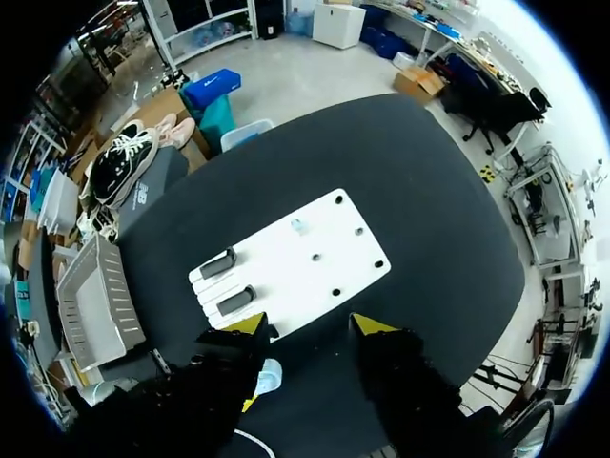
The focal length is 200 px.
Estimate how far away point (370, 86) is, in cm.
142.7
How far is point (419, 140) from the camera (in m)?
0.37
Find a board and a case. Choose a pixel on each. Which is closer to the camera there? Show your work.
Board: pixel (305, 263), depth ≈ 30.1 cm
Case: pixel (271, 374), depth ≈ 14.4 cm
Compare the depths: 14.4 < 30.1
Answer: case
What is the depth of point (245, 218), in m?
0.32
